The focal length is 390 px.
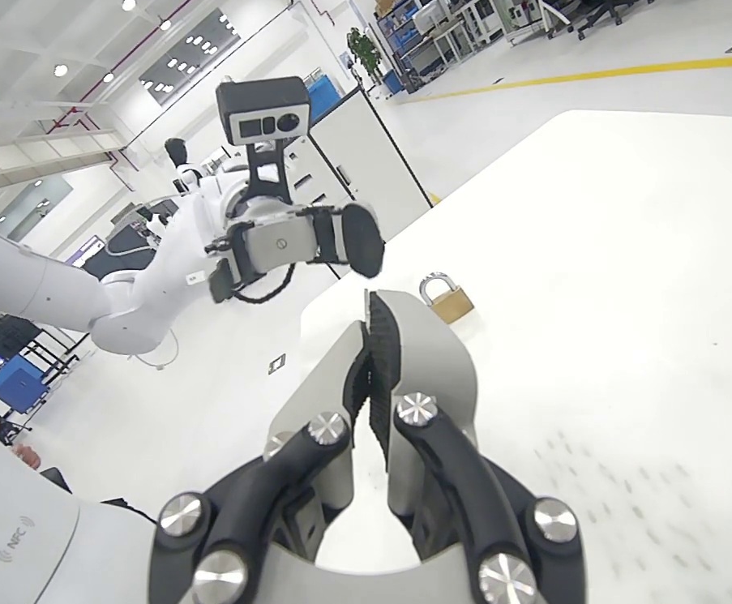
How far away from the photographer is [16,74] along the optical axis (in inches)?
175.22

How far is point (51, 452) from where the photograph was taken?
3668 millimetres

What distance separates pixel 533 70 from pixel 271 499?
474.4cm

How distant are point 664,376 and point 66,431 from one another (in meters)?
5.177

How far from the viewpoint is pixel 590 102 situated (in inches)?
99.48

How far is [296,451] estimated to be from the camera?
7.9 cm

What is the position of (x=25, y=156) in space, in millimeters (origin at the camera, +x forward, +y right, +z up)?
(5326, -4983, 2156)

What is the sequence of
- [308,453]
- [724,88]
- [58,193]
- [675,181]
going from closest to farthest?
[308,453] → [675,181] → [724,88] → [58,193]

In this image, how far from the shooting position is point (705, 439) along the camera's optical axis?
0.213 metres

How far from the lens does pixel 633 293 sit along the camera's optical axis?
0.322 meters

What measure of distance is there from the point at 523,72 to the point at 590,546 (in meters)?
4.766

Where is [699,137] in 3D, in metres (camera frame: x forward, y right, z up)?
(0.418, 0.365, 0.180)

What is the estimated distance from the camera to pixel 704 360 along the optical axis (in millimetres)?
247

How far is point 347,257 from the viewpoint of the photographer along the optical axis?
1.033 ft

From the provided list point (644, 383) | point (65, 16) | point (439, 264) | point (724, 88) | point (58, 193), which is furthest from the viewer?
point (58, 193)

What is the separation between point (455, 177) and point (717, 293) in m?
2.770

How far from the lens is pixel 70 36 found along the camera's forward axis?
182.77 inches

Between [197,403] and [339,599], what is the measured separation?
306.5 centimetres

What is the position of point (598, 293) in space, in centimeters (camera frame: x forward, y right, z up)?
(34.5, 20.8, 0.8)

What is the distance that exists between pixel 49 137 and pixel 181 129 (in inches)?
78.92

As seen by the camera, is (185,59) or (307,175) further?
(185,59)

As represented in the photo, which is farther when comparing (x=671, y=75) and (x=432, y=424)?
(x=671, y=75)

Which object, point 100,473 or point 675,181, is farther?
point 100,473
